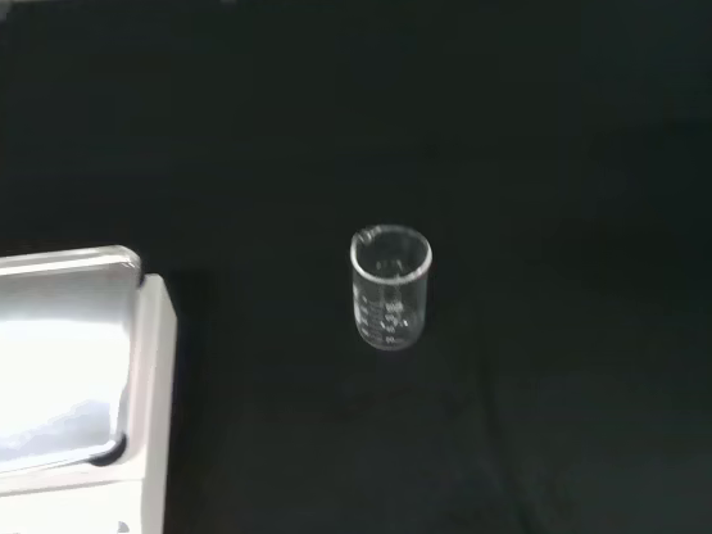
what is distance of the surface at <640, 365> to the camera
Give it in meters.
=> About 0.539 meters.
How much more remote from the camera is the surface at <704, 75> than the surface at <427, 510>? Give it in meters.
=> My estimate is 0.282 meters.
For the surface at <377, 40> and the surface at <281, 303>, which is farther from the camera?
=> It would be the surface at <377, 40>.
